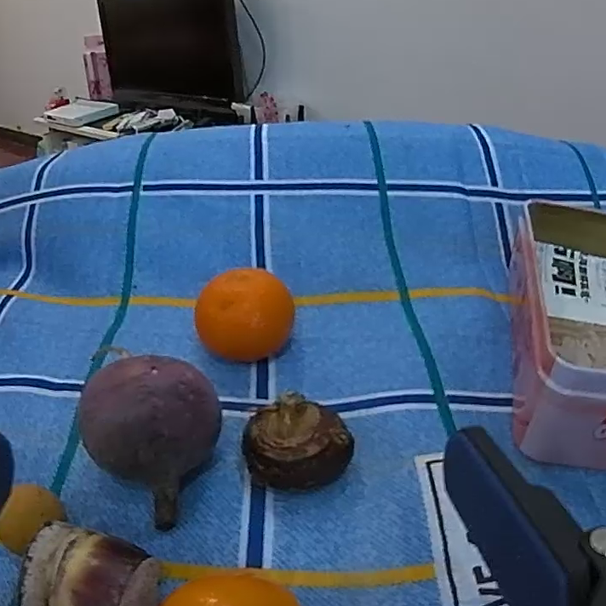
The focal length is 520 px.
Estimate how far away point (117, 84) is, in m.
2.103
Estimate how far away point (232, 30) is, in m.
1.566
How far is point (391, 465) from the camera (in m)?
0.181
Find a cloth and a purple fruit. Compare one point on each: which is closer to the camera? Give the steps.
Cloth: pixel (385, 225), depth ~ 30.5 cm
Purple fruit: pixel (148, 417), depth ~ 16.5 cm
Compare the depths: 16.5 < 30.5
Closer to the camera: purple fruit
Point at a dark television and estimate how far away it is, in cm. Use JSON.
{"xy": [172, 41], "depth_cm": 175.8}
